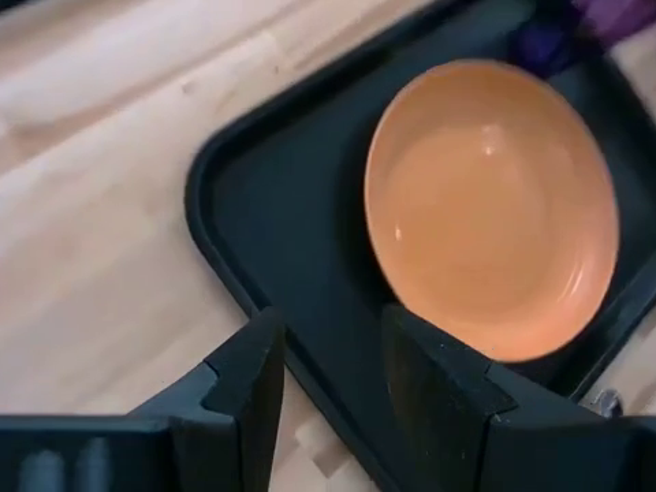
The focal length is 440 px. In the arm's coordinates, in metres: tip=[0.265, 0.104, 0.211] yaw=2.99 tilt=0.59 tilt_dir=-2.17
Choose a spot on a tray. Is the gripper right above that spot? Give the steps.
Tray: at (275, 217)
Spot straight below the gripper: (226, 330)
Error right in the image: about 0.035 m
Error up in the image: about 0.085 m
Image right, in the arm's axes = (cos(yaw), sin(yaw)) = (cos(2.99), sin(2.99)) = (-0.989, 0.151)
Image up, in the arm's axes = (-sin(yaw), cos(yaw)) = (-0.151, -0.989)
Move = error right * image right + error up * image up = 0.035 * (-0.989, 0.151) + 0.085 * (-0.151, -0.989) = (-0.047, -0.079) m
Goal = tip + move = (0.265, 0.104) + (-0.047, -0.079) = (0.218, 0.025) m
Distance to move = sqrt((-0.047)^2 + (-0.079)^2) = 0.092 m
Lined up (within 0.02 m)? 0.092 >= 0.02, so no
